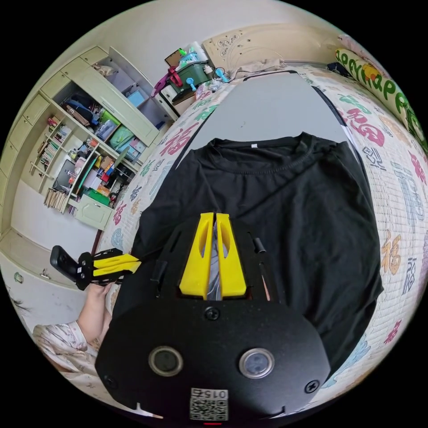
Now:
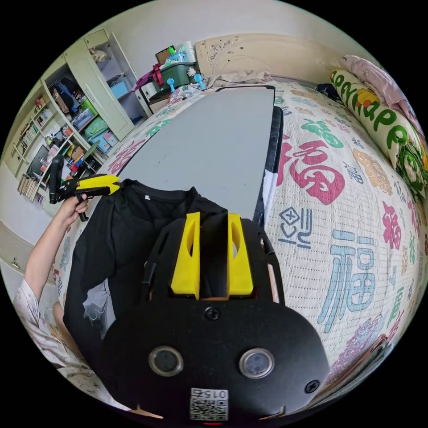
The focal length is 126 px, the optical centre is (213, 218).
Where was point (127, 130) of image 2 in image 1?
[152, 135]
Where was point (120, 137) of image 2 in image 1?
[148, 143]
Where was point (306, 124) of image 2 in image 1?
[342, 98]
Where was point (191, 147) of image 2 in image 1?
[265, 114]
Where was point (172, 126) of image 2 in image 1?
[225, 107]
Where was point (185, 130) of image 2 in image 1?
[245, 106]
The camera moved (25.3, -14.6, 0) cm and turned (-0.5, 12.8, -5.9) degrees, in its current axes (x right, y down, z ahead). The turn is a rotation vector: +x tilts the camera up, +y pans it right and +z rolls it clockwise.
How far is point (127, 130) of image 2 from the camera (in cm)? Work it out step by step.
Match in image 1: (152, 135)
Lens distortion: too large to triangulate
Estimated depth ≈ 218.3 cm
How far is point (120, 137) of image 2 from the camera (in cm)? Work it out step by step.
Match in image 1: (148, 143)
Lens distortion: too large to triangulate
Estimated depth ≈ 212.6 cm
